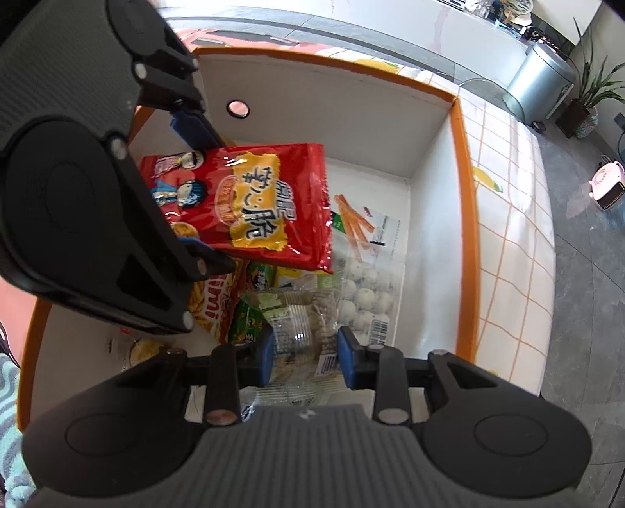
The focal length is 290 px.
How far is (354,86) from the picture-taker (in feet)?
0.646

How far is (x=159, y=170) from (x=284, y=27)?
4.843ft

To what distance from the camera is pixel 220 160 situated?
0.516ft

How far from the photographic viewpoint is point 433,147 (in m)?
0.218

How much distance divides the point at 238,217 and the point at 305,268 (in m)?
0.044

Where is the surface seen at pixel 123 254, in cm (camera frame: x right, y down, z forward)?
(-5.1, -0.2, 6.9)

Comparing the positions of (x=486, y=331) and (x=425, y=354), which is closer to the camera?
(x=425, y=354)

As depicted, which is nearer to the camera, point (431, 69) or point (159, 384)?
point (159, 384)

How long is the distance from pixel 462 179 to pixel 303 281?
116 mm

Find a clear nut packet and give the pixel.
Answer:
[303, 332]

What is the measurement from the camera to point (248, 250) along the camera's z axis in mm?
147

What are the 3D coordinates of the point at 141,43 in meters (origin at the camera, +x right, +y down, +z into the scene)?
(-0.068, -0.089, 0.079)

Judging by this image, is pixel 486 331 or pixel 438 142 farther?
pixel 486 331

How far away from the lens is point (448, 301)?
15.0cm

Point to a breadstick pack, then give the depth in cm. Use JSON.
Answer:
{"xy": [361, 227], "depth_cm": 25.4}

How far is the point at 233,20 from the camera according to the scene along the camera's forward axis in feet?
3.747

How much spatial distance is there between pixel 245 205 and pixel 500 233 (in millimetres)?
269

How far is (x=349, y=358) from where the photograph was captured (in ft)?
0.337

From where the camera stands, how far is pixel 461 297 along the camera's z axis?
0.447 feet
